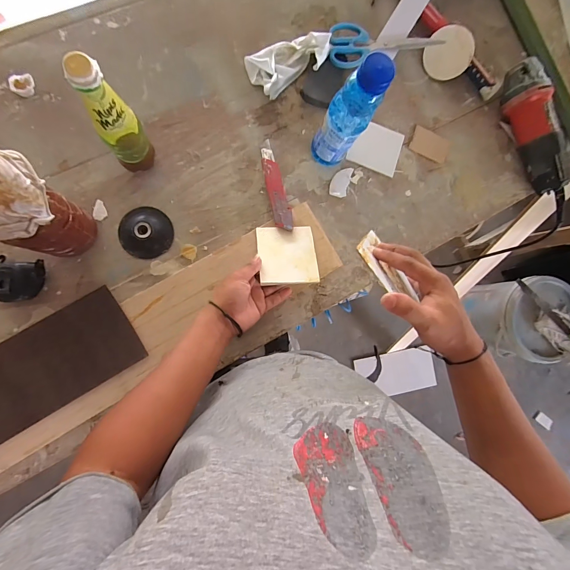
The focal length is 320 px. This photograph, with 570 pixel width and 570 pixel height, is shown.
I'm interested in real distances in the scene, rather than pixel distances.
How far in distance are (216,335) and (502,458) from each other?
1.163 ft

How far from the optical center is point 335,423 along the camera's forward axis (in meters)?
0.283

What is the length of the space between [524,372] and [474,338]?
163.1 cm

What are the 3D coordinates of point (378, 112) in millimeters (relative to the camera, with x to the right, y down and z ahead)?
(177, -327, 610)

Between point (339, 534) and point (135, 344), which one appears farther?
point (135, 344)

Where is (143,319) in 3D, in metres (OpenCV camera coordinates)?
(-0.224, 0.054, 0.509)

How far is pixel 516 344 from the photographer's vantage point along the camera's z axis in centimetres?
115.3

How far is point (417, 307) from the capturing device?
12.76 inches

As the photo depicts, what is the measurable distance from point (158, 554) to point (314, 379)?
217mm

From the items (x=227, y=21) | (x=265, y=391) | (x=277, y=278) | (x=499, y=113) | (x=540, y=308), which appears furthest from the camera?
(x=540, y=308)

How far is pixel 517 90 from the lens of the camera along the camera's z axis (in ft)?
1.967

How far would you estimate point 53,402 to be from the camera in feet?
1.564

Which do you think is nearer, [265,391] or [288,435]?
[288,435]

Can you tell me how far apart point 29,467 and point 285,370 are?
42.6 cm

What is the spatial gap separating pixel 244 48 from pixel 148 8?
0.537 ft

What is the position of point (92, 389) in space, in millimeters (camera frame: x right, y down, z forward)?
(-292, 160, 490)

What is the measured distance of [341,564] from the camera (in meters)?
0.162

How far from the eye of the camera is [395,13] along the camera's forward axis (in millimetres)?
591

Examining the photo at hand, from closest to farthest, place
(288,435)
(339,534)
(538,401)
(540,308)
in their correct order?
1. (339,534)
2. (288,435)
3. (540,308)
4. (538,401)

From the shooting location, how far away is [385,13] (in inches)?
23.77

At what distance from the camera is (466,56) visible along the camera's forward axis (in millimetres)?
593

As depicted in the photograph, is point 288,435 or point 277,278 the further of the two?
point 277,278

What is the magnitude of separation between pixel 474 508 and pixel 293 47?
674mm
